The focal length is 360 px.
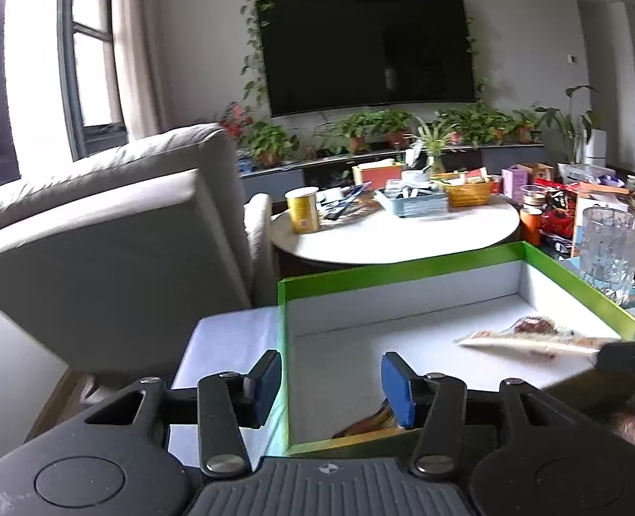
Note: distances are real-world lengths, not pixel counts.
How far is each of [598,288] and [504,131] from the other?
8.143 ft

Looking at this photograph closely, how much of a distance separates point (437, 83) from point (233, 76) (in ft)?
4.831

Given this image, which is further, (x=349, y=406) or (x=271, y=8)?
(x=271, y=8)

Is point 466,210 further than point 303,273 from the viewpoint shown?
Yes

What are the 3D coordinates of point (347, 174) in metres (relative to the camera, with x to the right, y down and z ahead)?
(0.199, -0.556, 2.339)

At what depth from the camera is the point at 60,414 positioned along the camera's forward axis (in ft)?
3.052

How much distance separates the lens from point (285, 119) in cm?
239.9

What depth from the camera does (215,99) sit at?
2.266 metres

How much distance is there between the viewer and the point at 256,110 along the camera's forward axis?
2.333 m

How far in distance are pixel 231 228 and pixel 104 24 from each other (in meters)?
2.167

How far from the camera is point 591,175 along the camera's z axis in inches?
81.55

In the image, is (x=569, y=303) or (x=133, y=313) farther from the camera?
(x=133, y=313)

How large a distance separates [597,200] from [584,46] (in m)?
3.135

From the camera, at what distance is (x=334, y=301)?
35.5 centimetres

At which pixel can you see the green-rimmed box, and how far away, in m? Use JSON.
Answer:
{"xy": [401, 274], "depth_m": 0.352}

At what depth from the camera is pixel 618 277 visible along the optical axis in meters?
0.299

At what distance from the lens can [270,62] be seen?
7.210 feet

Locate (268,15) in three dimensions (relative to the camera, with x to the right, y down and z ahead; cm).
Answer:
(-35.1, -167.5, 205.2)
